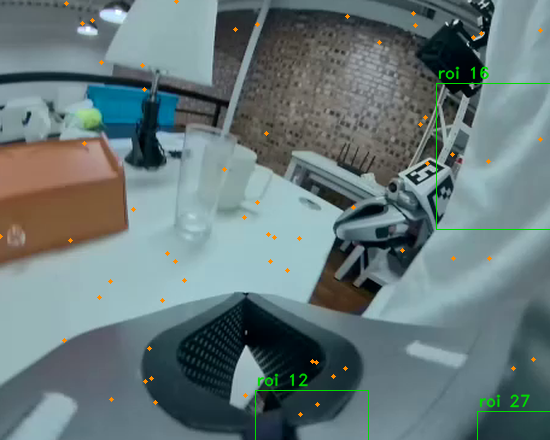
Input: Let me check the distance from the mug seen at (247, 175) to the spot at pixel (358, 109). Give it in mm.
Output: about 2013 millimetres
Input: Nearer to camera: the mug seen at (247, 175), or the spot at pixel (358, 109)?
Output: the mug seen at (247, 175)
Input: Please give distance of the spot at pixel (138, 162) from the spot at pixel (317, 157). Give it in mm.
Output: about 1522 millimetres
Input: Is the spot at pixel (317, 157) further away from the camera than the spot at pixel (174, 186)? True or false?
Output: true
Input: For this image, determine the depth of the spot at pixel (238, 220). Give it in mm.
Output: about 287 millimetres
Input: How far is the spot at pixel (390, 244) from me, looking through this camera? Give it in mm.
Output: about 291 millimetres
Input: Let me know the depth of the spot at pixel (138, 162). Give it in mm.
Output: about 290 millimetres
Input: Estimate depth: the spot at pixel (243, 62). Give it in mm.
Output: about 1860 millimetres
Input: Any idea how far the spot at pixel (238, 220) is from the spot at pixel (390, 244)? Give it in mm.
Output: about 256 millimetres
